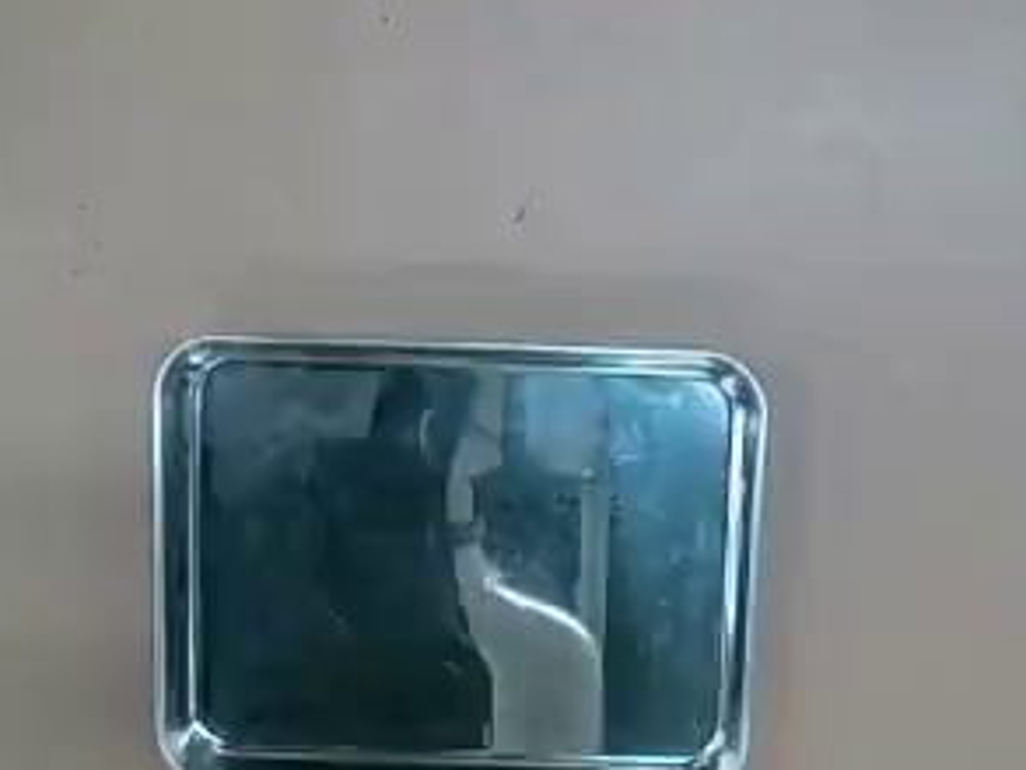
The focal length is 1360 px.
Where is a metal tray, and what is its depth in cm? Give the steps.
Pixel: (453, 568)
Edges: (157, 560), (752, 578)
Apparent size = sqrt((752 - 157)**2 + (578 - 560)**2) = 595 px
Real size ~ 26.7 cm
Depth = focal length * real size / apparent size = 1360 * 26.7 / 595 = 61.0 cm
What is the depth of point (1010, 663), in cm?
62.1
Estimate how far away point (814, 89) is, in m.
0.587
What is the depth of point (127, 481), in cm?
60.9
